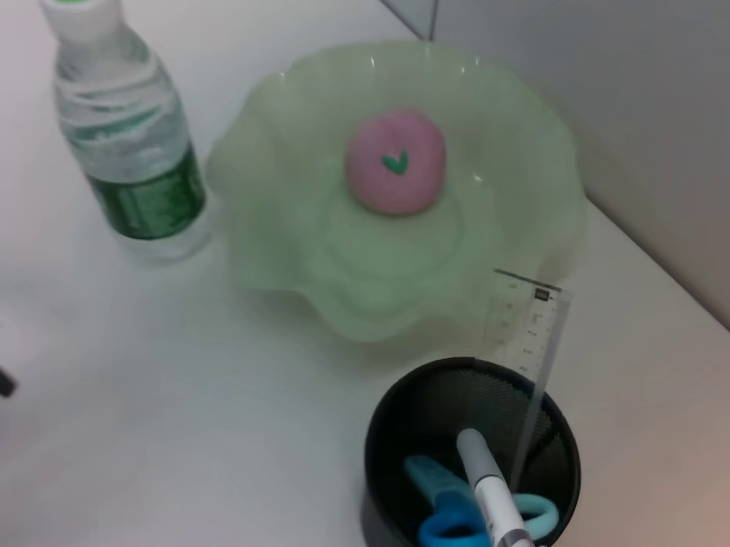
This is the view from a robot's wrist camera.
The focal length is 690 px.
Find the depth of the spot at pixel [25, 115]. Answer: 47.7cm
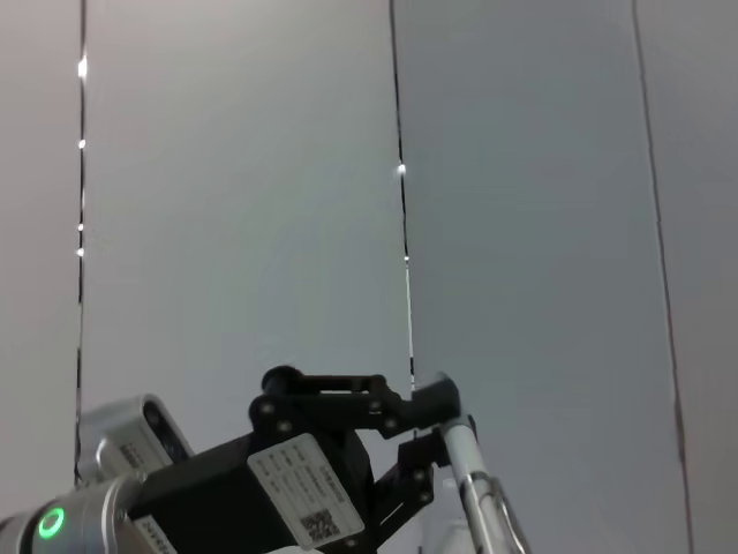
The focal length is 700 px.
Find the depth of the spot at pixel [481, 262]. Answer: 78.7cm
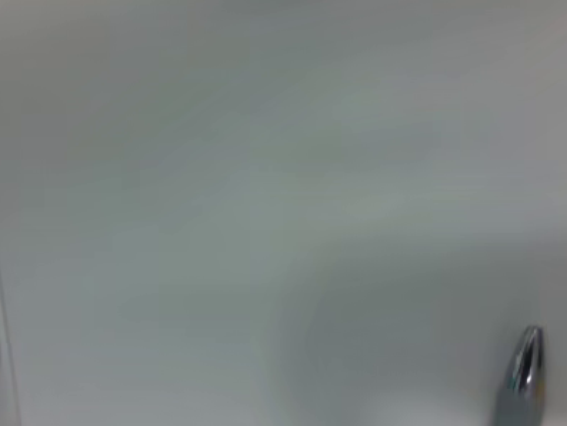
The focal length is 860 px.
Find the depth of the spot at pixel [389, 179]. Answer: 22.8cm
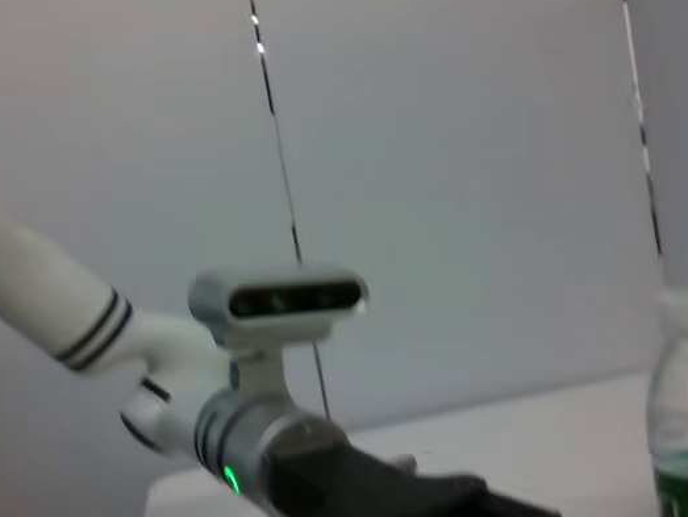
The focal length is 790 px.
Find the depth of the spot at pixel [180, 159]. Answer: 83.2cm
